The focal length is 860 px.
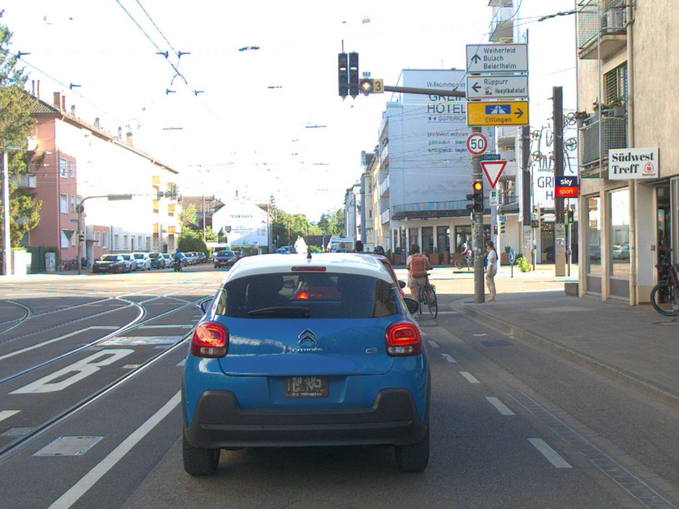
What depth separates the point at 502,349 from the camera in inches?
525

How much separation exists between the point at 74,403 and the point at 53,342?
20.3 ft

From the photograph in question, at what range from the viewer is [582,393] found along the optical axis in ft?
29.8

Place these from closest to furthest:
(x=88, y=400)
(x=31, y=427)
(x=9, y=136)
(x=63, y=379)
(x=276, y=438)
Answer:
1. (x=276, y=438)
2. (x=31, y=427)
3. (x=88, y=400)
4. (x=63, y=379)
5. (x=9, y=136)

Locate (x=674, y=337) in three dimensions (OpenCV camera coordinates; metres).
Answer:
(4.97, 1.17, 12.45)

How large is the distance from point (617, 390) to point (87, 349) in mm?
8255

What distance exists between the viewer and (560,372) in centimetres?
1055

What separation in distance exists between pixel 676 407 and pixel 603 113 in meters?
12.0

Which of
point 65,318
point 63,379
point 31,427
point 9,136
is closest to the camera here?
point 31,427

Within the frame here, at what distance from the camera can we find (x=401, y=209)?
73.9 metres

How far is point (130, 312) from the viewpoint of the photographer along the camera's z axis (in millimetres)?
21645

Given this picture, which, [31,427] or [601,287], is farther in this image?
[601,287]

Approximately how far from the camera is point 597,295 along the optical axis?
2179cm

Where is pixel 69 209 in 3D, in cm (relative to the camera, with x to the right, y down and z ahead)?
(-2228, -361, 7316)

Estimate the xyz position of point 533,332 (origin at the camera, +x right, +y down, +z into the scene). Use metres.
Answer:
(3.27, 1.26, 14.39)

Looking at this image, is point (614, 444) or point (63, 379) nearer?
point (614, 444)

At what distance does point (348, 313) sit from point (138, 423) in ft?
10.1

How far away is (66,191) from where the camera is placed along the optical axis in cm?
7274

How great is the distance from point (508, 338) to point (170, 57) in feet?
29.9

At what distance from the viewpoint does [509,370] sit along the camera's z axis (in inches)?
441

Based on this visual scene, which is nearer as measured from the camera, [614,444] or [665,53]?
[614,444]

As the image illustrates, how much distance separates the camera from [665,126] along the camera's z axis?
664 inches

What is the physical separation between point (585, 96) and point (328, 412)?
1872 centimetres
